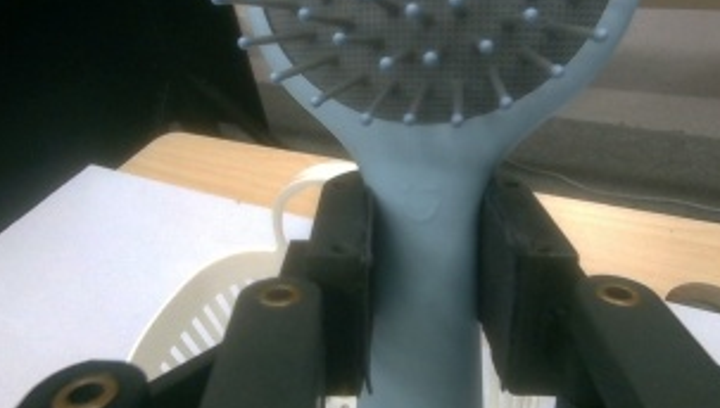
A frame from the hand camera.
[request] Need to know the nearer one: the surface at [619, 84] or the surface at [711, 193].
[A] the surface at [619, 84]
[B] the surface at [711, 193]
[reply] [B] the surface at [711, 193]
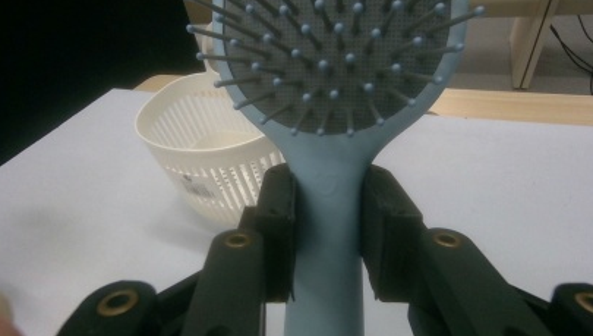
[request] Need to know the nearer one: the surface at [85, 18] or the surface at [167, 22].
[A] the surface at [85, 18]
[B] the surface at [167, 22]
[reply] [A] the surface at [85, 18]
